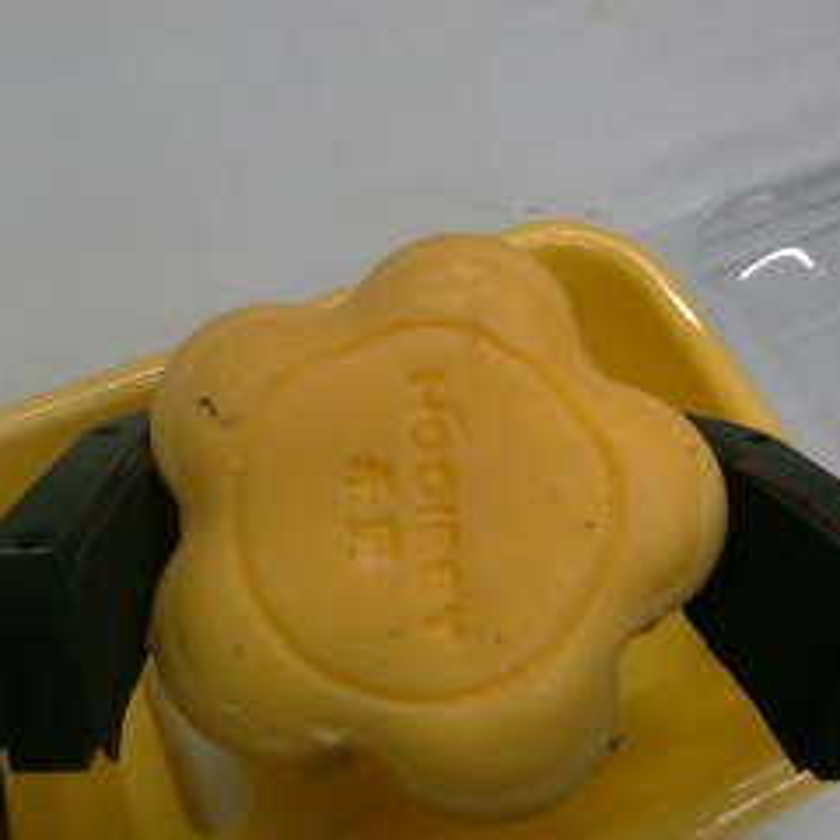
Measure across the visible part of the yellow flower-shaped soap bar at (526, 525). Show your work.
True size ≈ 5.1 cm
Edge pixels: (183, 525), (722, 525)
Apparent size = 722 - 183 = 539 px
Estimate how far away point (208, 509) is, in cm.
6.7
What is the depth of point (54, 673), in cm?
6.5
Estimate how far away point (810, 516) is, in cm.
7.1
